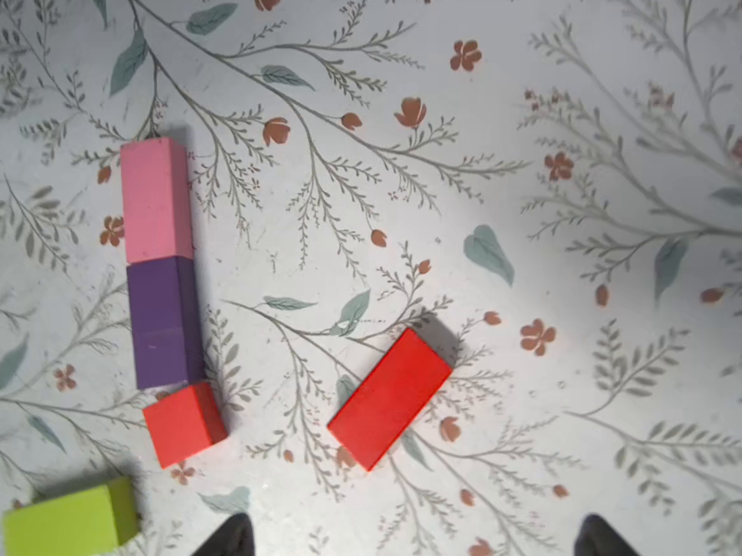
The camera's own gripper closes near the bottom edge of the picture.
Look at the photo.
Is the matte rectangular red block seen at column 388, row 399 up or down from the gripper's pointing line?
Down
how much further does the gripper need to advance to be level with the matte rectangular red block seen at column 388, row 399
9.6 cm
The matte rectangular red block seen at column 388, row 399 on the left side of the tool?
Yes
